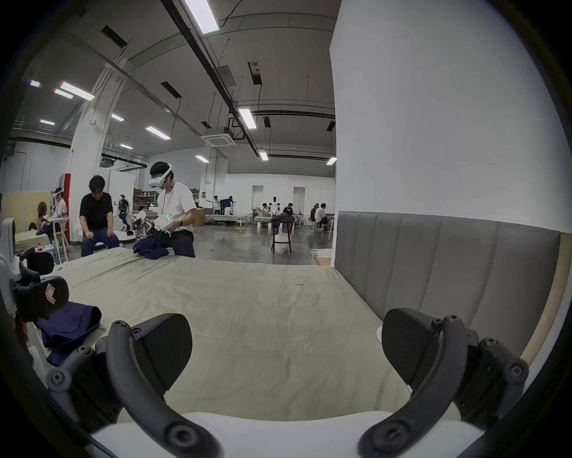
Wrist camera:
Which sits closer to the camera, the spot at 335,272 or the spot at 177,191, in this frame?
the spot at 335,272

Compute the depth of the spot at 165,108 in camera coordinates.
approximately 3.68 m

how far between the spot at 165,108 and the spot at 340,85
approximately 5.75 m

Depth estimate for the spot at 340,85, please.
approximately 1.23 m

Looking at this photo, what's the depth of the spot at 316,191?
approximately 8.01 m

